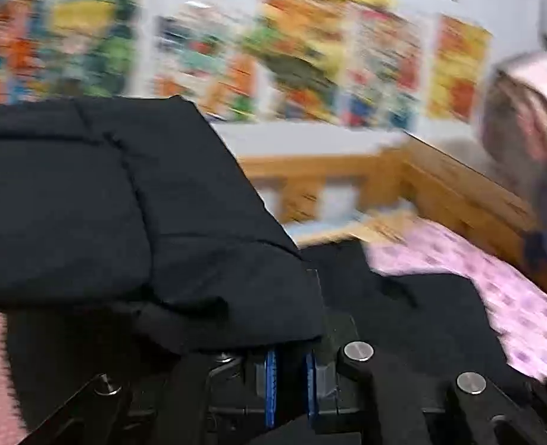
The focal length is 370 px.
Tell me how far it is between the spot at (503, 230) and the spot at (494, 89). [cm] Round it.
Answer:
32 centimeters
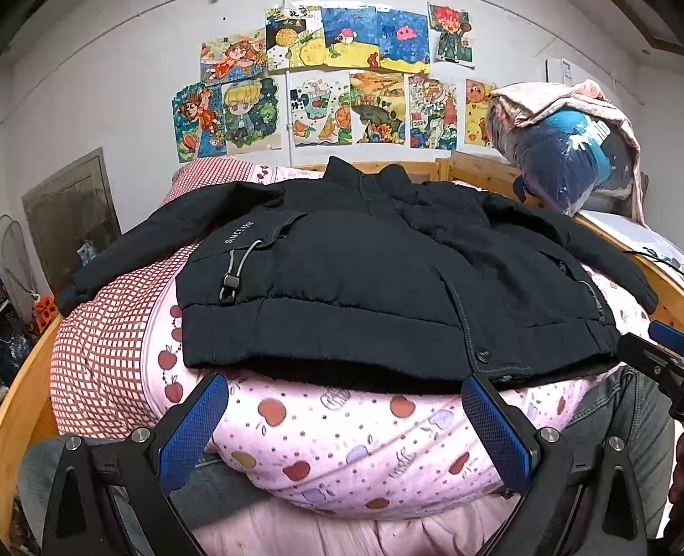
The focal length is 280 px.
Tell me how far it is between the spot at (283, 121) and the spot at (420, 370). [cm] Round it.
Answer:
120 centimeters
